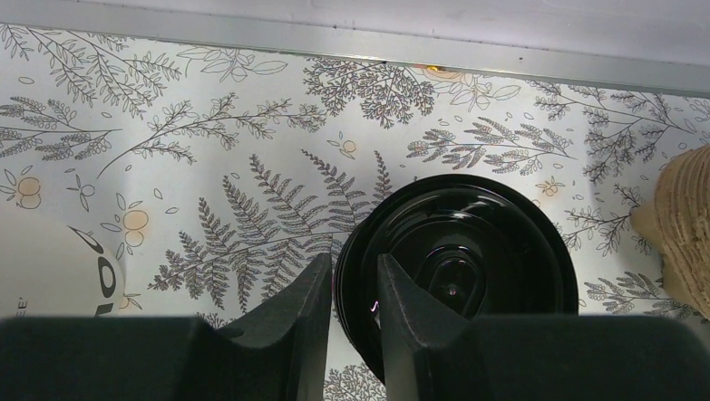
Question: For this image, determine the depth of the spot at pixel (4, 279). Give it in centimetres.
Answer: 11.1

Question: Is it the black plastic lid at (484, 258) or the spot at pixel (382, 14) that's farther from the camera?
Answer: spot at pixel (382, 14)

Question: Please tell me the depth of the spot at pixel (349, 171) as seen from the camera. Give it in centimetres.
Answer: 23.1

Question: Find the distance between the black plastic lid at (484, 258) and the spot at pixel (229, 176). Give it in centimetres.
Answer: 14.5

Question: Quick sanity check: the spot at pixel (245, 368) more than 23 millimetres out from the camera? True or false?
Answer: True

